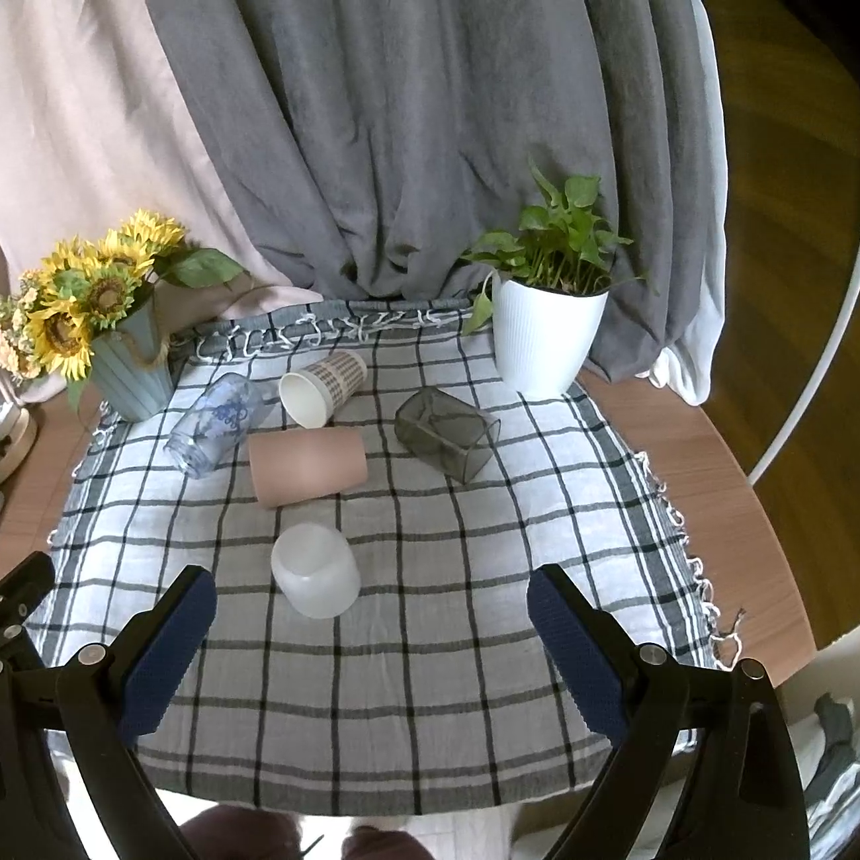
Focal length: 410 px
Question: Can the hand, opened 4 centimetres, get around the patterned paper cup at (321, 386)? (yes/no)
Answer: no

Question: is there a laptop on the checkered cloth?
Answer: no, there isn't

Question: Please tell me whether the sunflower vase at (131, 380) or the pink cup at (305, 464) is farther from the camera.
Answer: sunflower vase

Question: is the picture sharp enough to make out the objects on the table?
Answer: yes, fairly clear

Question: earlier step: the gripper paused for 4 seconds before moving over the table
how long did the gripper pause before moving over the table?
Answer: it paused for 4 seconds.

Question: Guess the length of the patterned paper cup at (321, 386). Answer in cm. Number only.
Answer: 11.0

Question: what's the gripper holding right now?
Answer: nothing, it's empty

